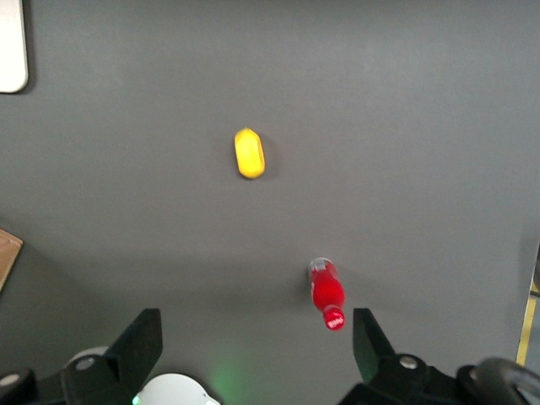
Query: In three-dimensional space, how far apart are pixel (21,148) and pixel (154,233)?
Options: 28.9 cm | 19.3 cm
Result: 28.9 cm
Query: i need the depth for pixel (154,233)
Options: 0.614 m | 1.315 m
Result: 0.614 m
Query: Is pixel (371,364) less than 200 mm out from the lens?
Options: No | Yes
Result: Yes
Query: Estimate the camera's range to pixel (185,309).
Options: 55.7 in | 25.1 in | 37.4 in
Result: 25.1 in
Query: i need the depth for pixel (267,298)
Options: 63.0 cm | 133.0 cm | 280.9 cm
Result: 63.0 cm
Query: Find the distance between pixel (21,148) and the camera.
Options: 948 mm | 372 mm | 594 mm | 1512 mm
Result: 594 mm
